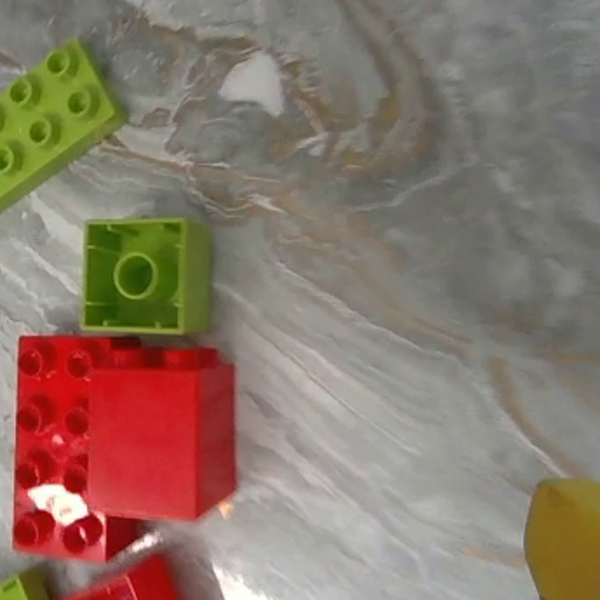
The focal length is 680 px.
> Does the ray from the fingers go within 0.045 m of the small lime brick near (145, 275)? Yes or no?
yes
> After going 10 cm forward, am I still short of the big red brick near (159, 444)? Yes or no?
no
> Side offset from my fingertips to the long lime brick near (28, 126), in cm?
left 6 cm
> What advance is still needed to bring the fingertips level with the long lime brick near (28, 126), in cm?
15 cm
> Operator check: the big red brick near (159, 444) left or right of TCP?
left
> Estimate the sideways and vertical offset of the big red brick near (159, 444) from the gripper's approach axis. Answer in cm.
left 2 cm and down 4 cm
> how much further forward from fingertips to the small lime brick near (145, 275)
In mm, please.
111 mm
